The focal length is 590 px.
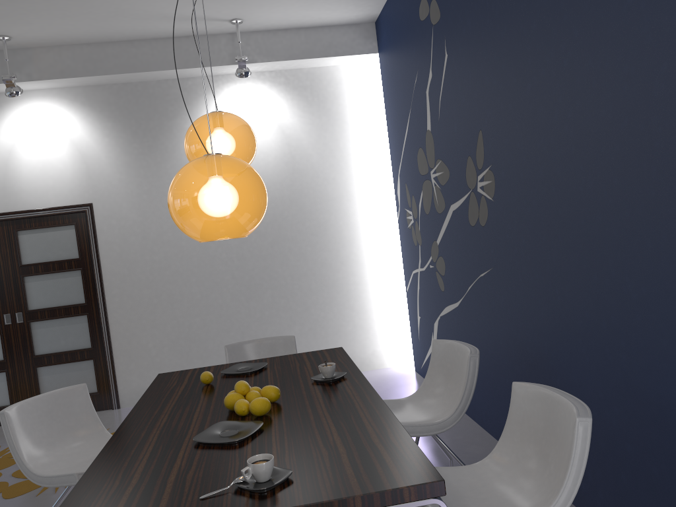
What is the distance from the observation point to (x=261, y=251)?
5.99 meters

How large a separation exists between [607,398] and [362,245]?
379 cm

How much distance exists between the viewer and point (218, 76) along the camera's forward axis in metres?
5.89

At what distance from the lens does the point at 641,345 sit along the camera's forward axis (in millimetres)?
2243

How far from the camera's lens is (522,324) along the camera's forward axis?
3.27 m

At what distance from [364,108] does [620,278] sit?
165 inches

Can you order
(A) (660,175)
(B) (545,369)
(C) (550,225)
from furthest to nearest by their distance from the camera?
1. (B) (545,369)
2. (C) (550,225)
3. (A) (660,175)

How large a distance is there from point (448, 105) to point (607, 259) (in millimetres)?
1955

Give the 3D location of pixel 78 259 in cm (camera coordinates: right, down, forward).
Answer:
(-255, 6, 577)

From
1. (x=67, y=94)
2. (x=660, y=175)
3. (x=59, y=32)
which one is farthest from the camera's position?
(x=67, y=94)

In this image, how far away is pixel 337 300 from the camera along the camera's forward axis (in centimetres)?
611

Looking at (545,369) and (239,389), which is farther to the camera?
(545,369)

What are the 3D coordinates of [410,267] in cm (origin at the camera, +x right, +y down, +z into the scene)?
(70, 14, 558)

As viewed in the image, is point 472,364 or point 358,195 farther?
point 358,195

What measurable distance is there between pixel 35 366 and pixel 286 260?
8.71ft

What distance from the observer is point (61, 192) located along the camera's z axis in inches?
225

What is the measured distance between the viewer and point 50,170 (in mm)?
5701

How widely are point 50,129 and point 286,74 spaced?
2.37 meters

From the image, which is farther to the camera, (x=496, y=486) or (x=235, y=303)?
(x=235, y=303)

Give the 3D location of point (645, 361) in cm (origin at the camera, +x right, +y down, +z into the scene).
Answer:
(117, 41, 223)

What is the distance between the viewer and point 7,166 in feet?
18.5

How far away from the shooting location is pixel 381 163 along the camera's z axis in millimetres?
6138

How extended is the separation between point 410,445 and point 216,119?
68.5 inches
